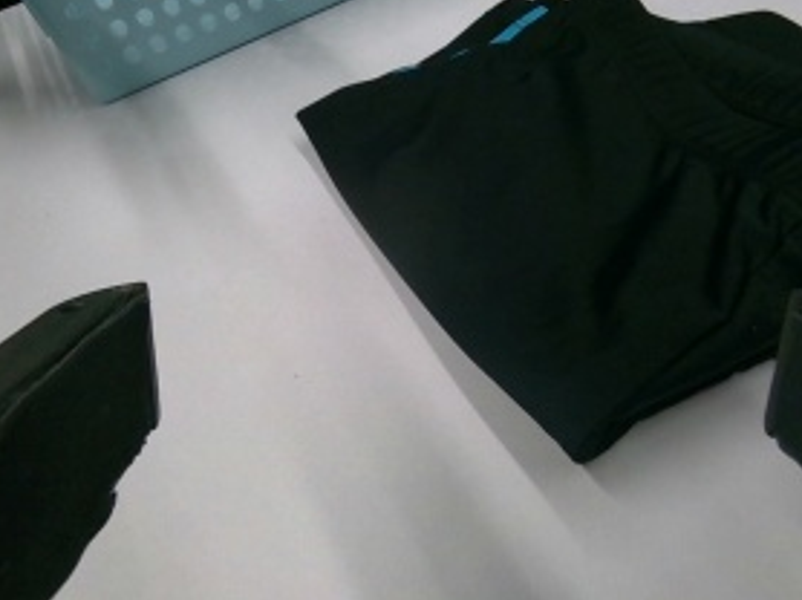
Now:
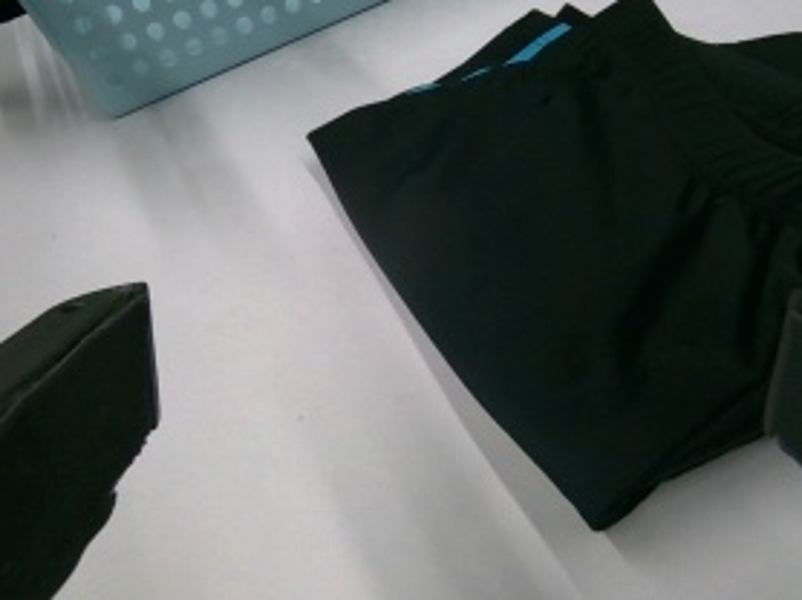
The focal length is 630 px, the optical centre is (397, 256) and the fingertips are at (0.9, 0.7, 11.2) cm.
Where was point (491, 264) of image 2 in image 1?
[475, 227]
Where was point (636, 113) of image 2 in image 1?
[610, 87]
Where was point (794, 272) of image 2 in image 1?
[758, 222]
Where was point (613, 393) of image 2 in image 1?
[590, 336]
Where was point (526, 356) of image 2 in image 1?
[509, 307]
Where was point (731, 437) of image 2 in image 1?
[702, 371]
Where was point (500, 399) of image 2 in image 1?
[483, 347]
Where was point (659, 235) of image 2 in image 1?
[633, 196]
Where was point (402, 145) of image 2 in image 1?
[389, 122]
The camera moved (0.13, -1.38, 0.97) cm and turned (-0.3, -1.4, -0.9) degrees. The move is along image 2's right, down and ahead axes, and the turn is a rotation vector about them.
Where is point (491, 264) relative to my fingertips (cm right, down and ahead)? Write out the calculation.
In image 1: (475, 227)
Lens distortion: small
With the camera's turn undone = (475, 227) rotated by (0.3, 1.4, 0.9) degrees = (491, 225)
Disparity in y = 225 − 264 = -39 px
Pixels from centre = 225 − 256 = -31 px
Depth = (focal length × move down − pixels from centre × move ahead) / disparity = (630 × (-1.38) − (-31) × 0.97) / (-39) = (-869.4 − (-30.07)) / (-39) = -839.33 / (-39) = 21.5 cm
Right of the camera = (x − centre x) × depth / focal length = (491 − 397) × 21.5 / 630 = 3.2 cm
Down from the camera = (y − centre y) × depth / focal length = (264 − 256) × 21.5 / 630 = 0.3 cm
Offset = (right, down, depth) − fingertips = (3.2, 0.3, 21.5) − (0.9, 0.7, 11.2) = (2.3, -0.4, 10.3) cm
Between the fingers? no
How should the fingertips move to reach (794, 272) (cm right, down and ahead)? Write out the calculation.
In image 1: (758, 222)
Lens distortion: small
With the camera's turn undone = (758, 222) rotated by (0.3, 1.4, 0.9) degrees = (779, 224)
Disparity in y = 224 − 272 = -48 px
Pixels from centre = 224 − 256 = -32 px
Depth = (focal length × move down − pixels from centre × move ahead) / disparity = (630 × (-1.38) − (-32) × 0.97) / (-48) = (-869.4 − (-31.04)) / (-48) = -838.36 / (-48) = 17.5 cm
Right of the camera ≈ 11.2 cm
Down from the camera ≈ 0.5 cm
Offset = (right, down, depth) − fingertips = (11.2, 0.5, 17.5) − (0.9, 0.7, 11.2) = (10.3, -0.2, 6.3) cm
Between the fingers? no
